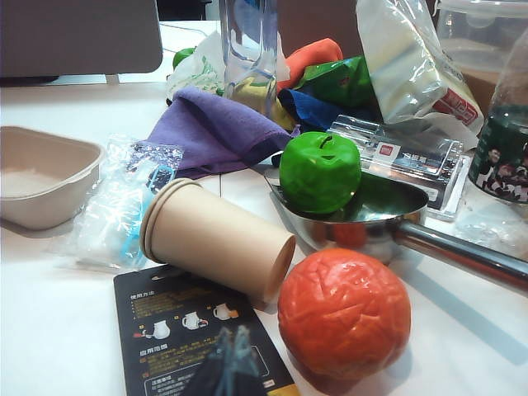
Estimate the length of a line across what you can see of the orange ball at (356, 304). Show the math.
True size: about 7.5 cm
Edge pixels: (288, 350), (398, 277)
Apparent size = sqrt((398 - 288)^2 + (350 - 277)^2) = 132 px
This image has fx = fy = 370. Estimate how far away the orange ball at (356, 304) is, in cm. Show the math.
Distance from the camera = focal length * true size / apparent size = 370 * 7.5 / 132 = 21.0 cm
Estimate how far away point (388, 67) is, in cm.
45.9
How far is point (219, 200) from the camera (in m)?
0.284
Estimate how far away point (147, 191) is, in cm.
35.8
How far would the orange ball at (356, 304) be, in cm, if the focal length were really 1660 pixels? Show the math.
Distance from the camera = focal length * true size / apparent size = 1660 * 7.5 / 132 = 94.3 cm
